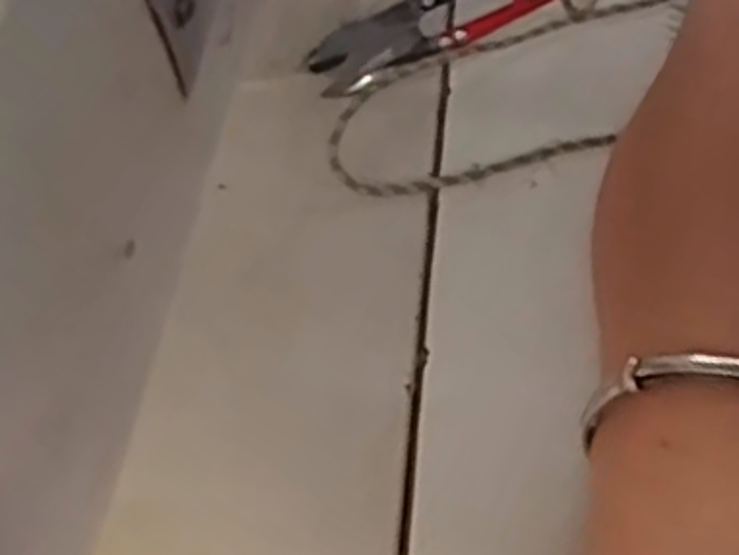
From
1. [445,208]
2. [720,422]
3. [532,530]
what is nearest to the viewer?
[720,422]

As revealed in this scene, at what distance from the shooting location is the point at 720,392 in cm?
25.2

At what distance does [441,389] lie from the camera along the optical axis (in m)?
0.32

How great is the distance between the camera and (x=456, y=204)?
35.3 cm

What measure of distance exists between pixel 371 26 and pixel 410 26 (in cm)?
1.3

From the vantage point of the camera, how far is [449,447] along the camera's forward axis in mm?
313

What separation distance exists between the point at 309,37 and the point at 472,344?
0.369ft

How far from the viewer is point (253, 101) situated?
0.37 metres

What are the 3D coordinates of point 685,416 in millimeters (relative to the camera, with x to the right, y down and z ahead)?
(70, 31, 252)

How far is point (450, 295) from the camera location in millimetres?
337

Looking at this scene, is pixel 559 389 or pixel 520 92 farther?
pixel 520 92

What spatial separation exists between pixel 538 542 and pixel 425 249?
0.314 ft

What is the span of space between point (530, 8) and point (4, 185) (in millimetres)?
292

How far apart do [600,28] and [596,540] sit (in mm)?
203

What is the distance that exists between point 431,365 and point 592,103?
11.5 cm

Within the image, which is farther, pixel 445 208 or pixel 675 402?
pixel 445 208

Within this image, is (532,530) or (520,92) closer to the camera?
(532,530)

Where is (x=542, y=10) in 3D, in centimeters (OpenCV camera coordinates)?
(5.7, -8.8, 37.6)

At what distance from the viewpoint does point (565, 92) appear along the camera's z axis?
381mm

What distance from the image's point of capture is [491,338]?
328 mm

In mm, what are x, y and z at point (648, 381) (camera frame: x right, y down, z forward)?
(64, 24, 261)

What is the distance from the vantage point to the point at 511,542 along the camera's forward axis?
299 mm

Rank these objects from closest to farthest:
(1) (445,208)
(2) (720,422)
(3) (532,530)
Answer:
(2) (720,422) → (3) (532,530) → (1) (445,208)
